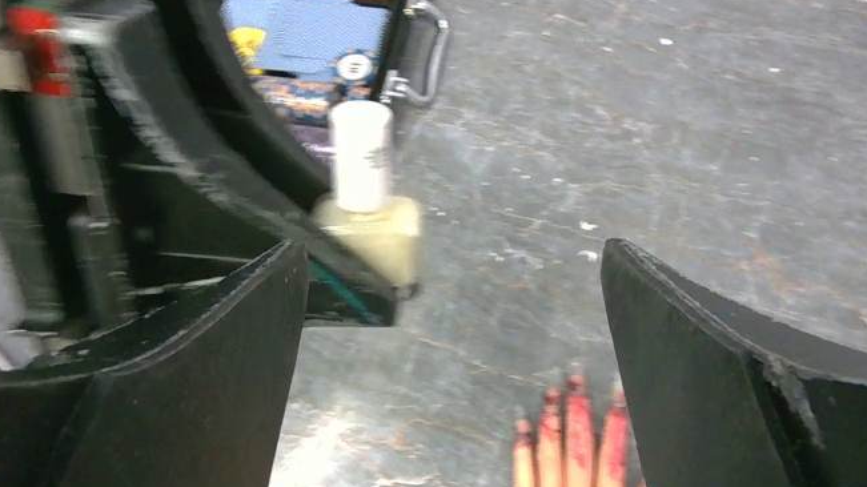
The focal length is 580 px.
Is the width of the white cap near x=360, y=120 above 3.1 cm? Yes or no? no
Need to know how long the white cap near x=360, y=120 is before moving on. 3.4 cm
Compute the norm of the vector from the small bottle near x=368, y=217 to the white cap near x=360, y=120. 3.3 cm
